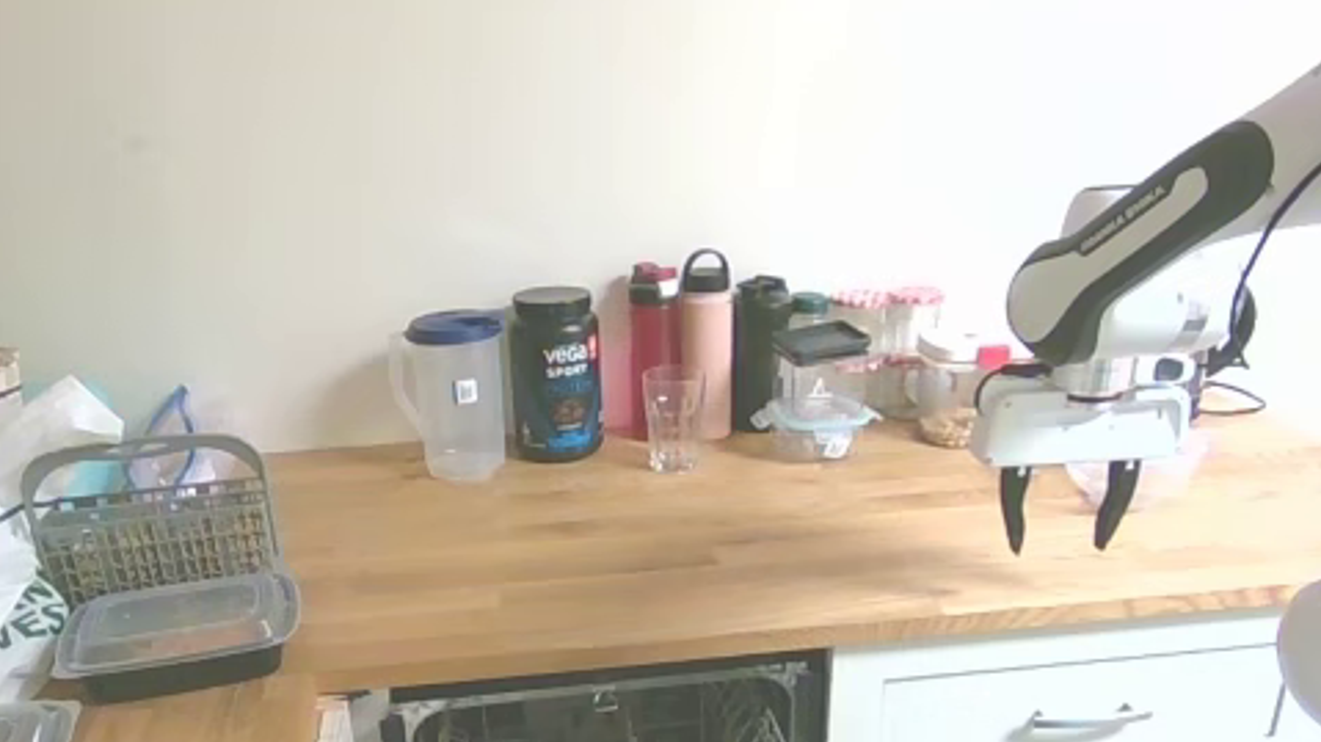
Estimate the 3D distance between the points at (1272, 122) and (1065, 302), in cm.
18.4
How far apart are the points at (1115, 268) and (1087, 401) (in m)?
0.226
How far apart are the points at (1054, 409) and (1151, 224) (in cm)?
27.2
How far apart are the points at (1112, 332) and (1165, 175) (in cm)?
13.6
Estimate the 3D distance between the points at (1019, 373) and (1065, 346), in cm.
14.8
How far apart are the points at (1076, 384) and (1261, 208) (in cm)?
28.9
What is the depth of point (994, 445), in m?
1.019
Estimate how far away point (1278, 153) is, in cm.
69.1
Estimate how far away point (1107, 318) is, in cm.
84.0
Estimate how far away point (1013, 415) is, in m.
1.009
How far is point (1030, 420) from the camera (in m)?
1.015
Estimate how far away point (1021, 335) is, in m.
0.893
